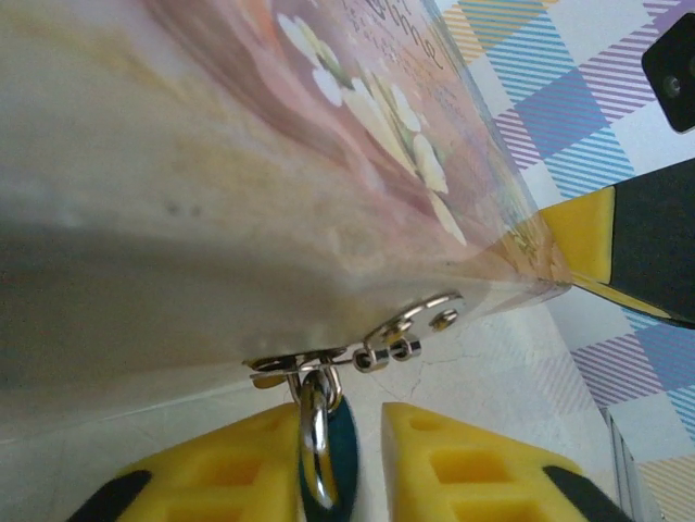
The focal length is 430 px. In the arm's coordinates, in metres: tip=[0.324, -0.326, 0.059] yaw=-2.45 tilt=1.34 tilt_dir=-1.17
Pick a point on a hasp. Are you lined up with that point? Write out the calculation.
Hasp: pixel (380, 344)
Spot straight below the gripper: (344, 424)
Offset right in the image: about -0.018 m (as if seen from straight overhead; perspective puts the point's pixel right of the landing spot)
Offset up in the image: about 0.002 m
Image right, in the arm's axes = (cos(yaw), sin(yaw)) = (cos(-2.45), sin(-2.45)) = (-0.770, -0.638)
Image up, in the arm's axes = (-sin(yaw), cos(yaw)) = (0.638, -0.770)
Move = offset right * image right + offset up * image up = -0.018 * (-0.770, -0.638) + 0.002 * (0.638, -0.770) = (0.015, 0.010) m
New position = tip + move = (0.324, -0.326) + (0.015, 0.010) = (0.339, -0.316) m
Distance to move = sqrt(0.015^2 + 0.010^2) = 0.018 m
Lined up (within 0.02 m)? 0.018 < 0.02, so yes
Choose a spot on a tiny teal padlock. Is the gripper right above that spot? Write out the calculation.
Tiny teal padlock: pixel (340, 462)
Spot straight below the gripper: (344, 424)
Offset right in the image: about -0.002 m
Offset up in the image: about -0.009 m
Image right, in the arm's axes = (cos(yaw), sin(yaw)) = (cos(-2.45), sin(-2.45)) = (-0.770, -0.638)
Image up, in the arm's axes = (-sin(yaw), cos(yaw)) = (0.638, -0.770)
Move = offset right * image right + offset up * image up = -0.002 * (-0.770, -0.638) + (-0.009) * (0.638, -0.770) = (-0.004, 0.008) m
New position = tip + move = (0.324, -0.326) + (-0.004, 0.008) = (0.320, -0.318) m
Distance to move = sqrt((-0.004)^2 + 0.008^2) = 0.009 m
Lined up (within 0.02 m)? 0.009 < 0.02, so yes
